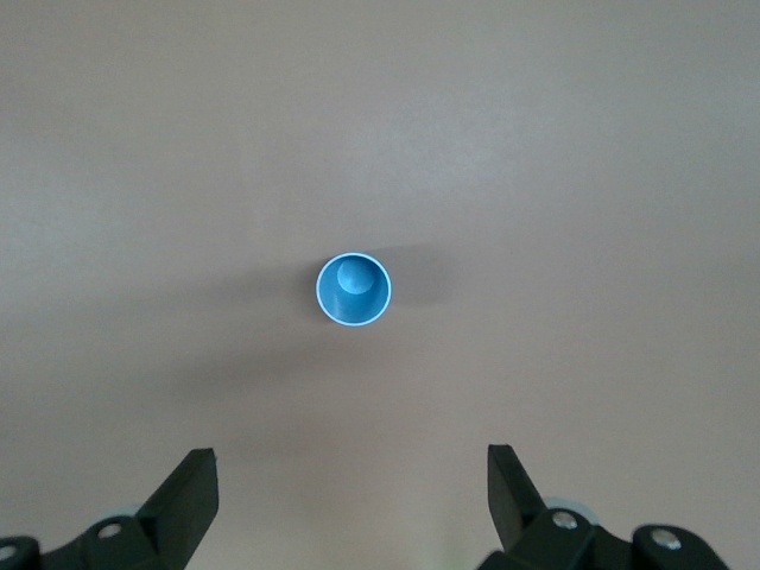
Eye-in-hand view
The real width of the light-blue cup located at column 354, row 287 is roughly 8.9 cm.
